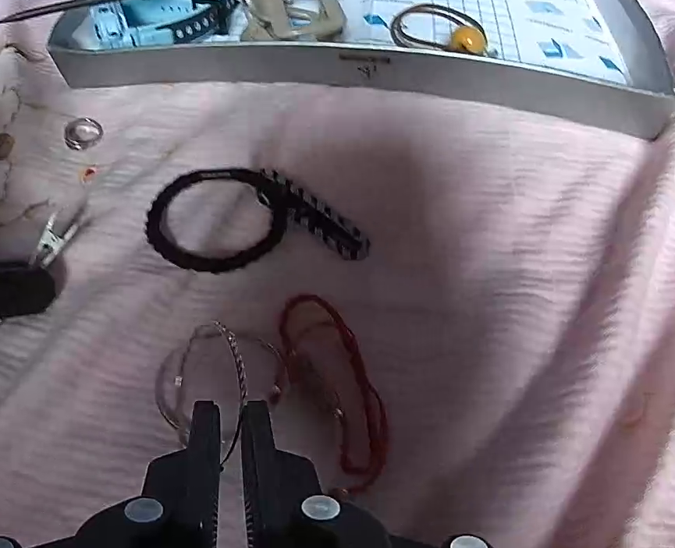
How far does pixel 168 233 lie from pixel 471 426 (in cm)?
13.5

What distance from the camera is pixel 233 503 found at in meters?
0.132

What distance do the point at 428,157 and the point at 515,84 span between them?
0.060 metres

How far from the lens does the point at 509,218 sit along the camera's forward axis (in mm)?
191

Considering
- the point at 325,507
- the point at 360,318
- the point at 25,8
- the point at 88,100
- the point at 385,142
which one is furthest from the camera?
the point at 25,8

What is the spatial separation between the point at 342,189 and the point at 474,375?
0.092m

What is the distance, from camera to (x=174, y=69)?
228 millimetres

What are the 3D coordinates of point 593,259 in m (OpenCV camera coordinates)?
(0.109, -0.007, 0.181)

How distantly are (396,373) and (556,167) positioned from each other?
127 mm

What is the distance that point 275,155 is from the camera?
0.681 ft

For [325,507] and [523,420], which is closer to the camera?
[325,507]

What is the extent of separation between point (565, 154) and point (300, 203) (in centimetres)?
13.1

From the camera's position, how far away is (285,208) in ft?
0.625

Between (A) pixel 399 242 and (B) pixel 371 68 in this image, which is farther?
(B) pixel 371 68

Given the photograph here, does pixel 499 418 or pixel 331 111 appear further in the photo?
pixel 331 111

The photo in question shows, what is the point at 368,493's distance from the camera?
0.136 metres

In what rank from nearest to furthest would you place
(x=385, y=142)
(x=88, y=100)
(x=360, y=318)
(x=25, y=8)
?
(x=360, y=318) < (x=385, y=142) < (x=88, y=100) < (x=25, y=8)

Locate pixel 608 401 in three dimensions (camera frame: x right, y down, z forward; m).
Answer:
(0.098, 0.042, 0.146)

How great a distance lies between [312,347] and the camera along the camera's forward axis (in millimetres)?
162

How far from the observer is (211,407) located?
111 mm

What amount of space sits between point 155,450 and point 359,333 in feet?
0.258

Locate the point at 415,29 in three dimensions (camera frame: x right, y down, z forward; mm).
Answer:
(50, -137, 246)

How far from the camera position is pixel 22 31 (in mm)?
263
